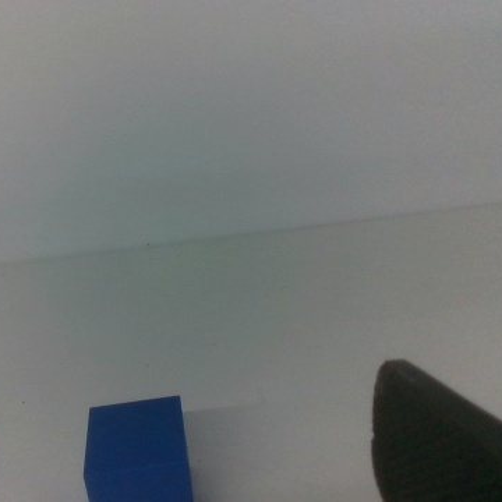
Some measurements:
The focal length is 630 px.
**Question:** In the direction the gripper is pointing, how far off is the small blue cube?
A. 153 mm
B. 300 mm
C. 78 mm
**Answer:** A.

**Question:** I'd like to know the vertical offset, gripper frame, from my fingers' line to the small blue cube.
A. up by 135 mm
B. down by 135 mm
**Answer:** B.

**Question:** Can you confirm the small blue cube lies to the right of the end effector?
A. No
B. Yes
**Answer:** A.

